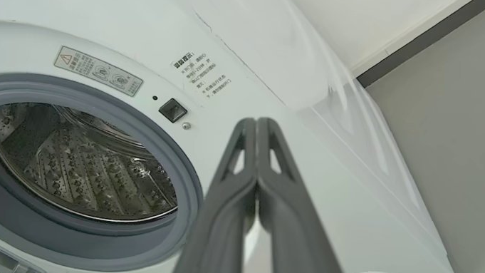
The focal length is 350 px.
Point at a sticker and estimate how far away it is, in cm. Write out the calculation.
Location: (72, 60)
Opposite edges: (58, 55), (139, 87)
Apparent size = √((139 − 58)² + (87 − 55)²) = 87 px
Physical size ≈ 8.2 cm
Depth = focal length × physical size / apparent size = 350 × 8.2 / 87 = 33.0 cm
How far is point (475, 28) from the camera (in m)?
0.85
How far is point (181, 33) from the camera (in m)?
0.30
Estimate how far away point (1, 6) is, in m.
0.29
